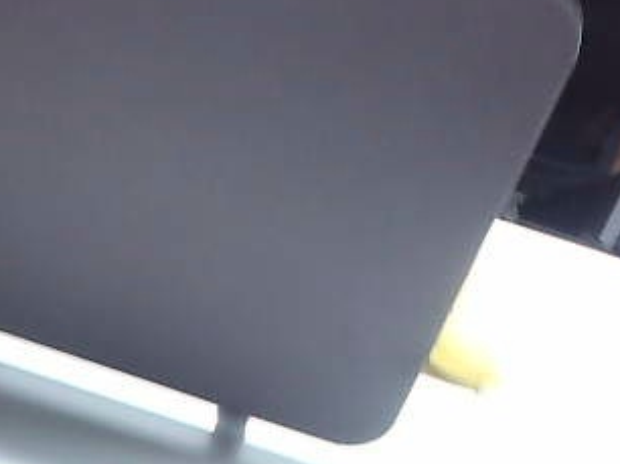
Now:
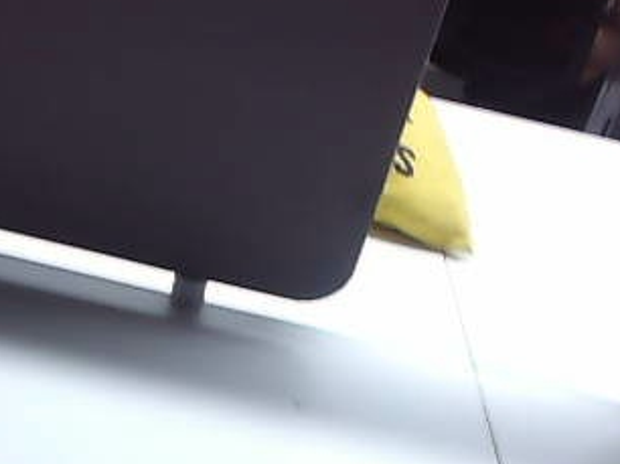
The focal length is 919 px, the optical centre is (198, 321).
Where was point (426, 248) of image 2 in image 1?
[458, 383]
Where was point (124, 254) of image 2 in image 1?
[167, 382]
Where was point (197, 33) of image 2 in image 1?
[265, 198]
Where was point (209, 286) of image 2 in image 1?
[250, 424]
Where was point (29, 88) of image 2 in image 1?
[98, 230]
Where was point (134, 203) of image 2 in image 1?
[187, 344]
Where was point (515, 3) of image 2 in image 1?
hidden
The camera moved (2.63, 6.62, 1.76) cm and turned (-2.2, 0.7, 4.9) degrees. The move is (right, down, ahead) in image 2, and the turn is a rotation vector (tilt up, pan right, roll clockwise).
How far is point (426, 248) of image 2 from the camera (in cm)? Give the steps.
In image 1: (458, 383)
Lens distortion: small
Without the rotation = (458, 383) rotated by (2.2, -0.7, -4.9) degrees = (448, 326)
Parallax in y = 326 - 248 = 78 px
Pixels from centre = 326 - 321 = 5 px
Depth = (focal length × move down - pixels from centre × move ahead) / parallax = (919 × 6.62 - 5 × 1.76) / 78 = (6083.78 - 8.8) / 78 = 6074.98 / 78 = 77.9 cm
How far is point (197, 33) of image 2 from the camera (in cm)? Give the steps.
In image 1: (265, 198)
Lens distortion: small
Without the rotation = (265, 198) rotated by (2.2, -0.7, -4.9) degrees = (242, 157)
Parallax in y = 157 - 33 = 124 px
Pixels from centre = 157 - 321 = -164 px
Depth = (focal length × move down - pixels from centre × move ahead) / parallax = (919 × 6.62 - (-164) × 1.76) / 124 = (6083.78 - (-288.64)) / 124 = 6372.42 / 124 = 51.4 cm
